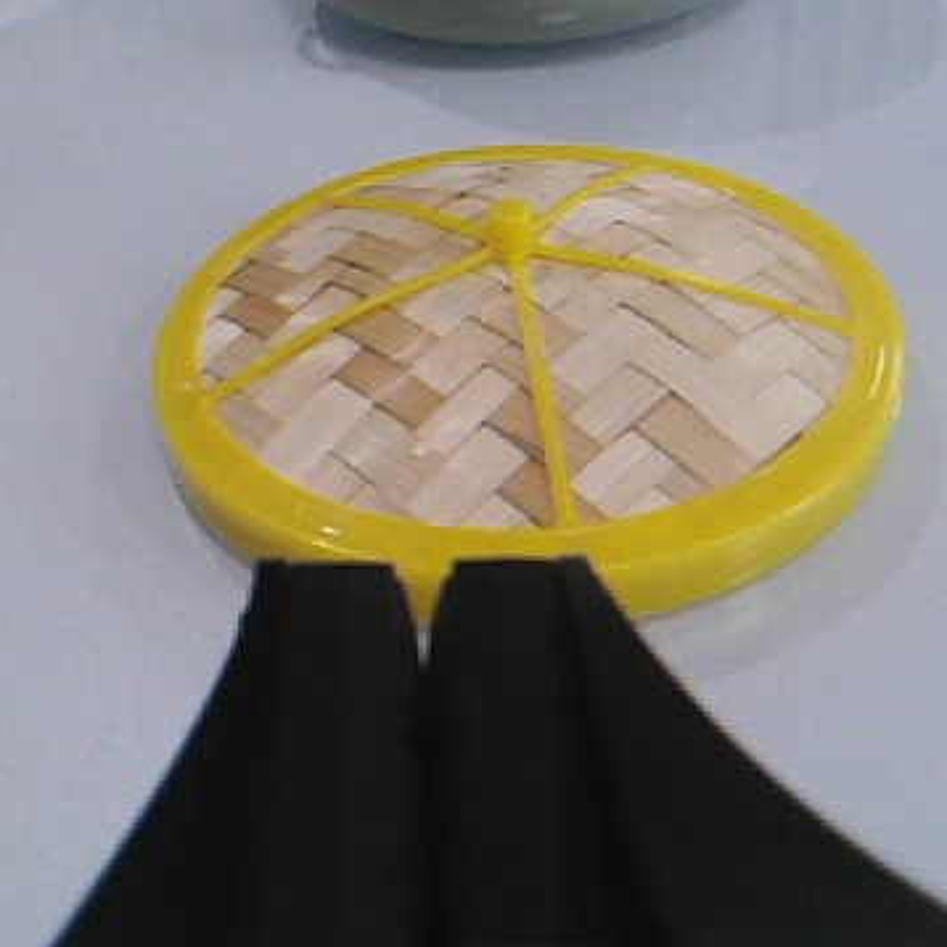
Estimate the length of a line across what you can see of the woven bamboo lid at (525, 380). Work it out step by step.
Physical span ≈ 20.7 cm
Opposite edges: (157, 380), (900, 380)
Apparent span = 900 − 157 = 743 px
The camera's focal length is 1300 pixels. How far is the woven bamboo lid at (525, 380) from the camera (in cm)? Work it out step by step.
Depth = focal length × physical span ÷ apparent span = 1300 × 20.7 ÷ 743 = 36.2 cm
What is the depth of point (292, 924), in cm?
7.0
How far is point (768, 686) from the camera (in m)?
0.296
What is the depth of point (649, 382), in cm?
34.0
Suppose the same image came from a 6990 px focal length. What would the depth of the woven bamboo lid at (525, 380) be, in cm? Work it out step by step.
Depth = focal length × physical span ÷ apparent span = 6990 × 20.7 ÷ 743 = 194.7 cm
